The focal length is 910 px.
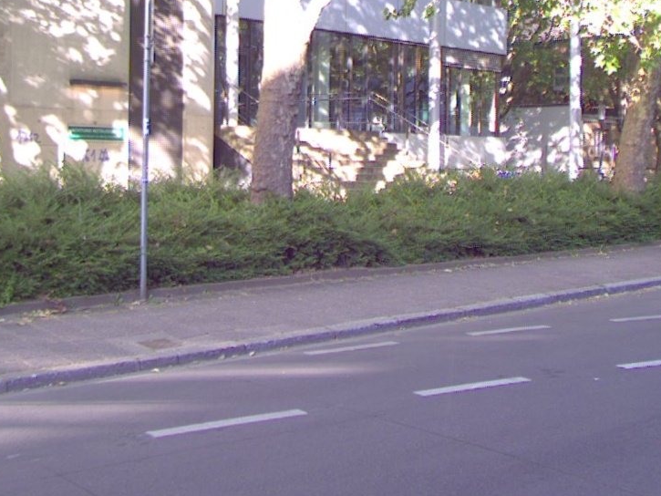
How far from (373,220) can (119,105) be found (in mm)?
7773

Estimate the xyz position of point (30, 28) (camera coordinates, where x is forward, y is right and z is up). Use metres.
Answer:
(16.52, -5.68, 3.97)

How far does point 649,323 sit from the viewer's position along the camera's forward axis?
30.4ft

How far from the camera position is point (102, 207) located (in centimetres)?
996

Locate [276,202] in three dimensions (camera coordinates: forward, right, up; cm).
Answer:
(1122, -67, 55)

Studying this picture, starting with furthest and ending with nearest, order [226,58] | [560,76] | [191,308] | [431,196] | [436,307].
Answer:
1. [560,76]
2. [226,58]
3. [431,196]
4. [436,307]
5. [191,308]

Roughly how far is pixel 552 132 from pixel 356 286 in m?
35.4

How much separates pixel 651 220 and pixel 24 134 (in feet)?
38.2

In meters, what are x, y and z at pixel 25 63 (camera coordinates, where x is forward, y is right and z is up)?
(16.49, -5.77, 3.33)

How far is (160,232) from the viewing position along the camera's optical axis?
390 inches

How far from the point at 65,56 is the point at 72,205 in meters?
7.96

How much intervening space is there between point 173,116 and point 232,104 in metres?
2.44

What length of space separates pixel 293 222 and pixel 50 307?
11.5ft

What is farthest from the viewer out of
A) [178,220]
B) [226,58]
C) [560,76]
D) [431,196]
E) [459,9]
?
[560,76]

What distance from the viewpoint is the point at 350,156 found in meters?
21.6

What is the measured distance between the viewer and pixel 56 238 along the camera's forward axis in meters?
9.27

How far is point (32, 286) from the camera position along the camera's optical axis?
8654 mm

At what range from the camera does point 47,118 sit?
55.5ft

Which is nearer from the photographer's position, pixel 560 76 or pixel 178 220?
pixel 178 220

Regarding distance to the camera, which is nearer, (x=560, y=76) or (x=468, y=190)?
(x=468, y=190)

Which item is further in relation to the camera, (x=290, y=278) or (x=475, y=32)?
(x=475, y=32)

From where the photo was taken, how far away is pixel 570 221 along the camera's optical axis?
1537 centimetres

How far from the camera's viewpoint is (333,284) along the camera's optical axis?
35.1 ft
